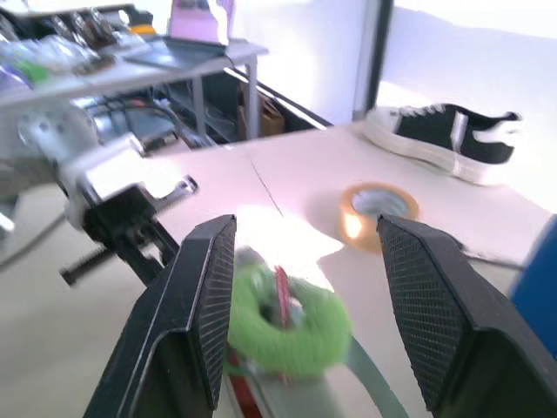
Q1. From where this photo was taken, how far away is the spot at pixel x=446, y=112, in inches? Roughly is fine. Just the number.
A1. 22

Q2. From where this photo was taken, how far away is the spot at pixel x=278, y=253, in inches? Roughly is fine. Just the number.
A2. 18

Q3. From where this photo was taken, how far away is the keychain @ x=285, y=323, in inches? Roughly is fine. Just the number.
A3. 8

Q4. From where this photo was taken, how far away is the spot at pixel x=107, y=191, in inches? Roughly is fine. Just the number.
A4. 9

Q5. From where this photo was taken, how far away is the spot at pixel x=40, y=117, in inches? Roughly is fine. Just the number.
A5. 9

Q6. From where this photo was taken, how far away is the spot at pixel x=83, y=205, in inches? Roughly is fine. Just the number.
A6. 9

